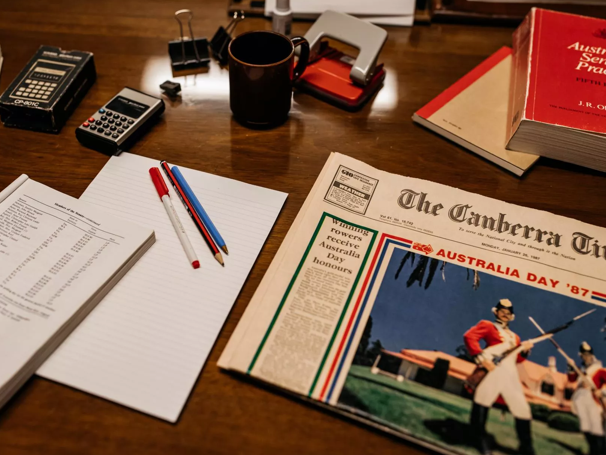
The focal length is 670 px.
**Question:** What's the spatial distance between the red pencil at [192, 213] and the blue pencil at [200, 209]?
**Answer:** approx. 0.8 cm

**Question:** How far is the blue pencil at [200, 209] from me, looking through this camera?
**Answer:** approx. 66.7 cm

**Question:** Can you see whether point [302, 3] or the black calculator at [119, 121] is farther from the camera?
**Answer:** point [302, 3]

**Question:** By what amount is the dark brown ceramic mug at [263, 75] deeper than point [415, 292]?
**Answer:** approx. 9.2 cm

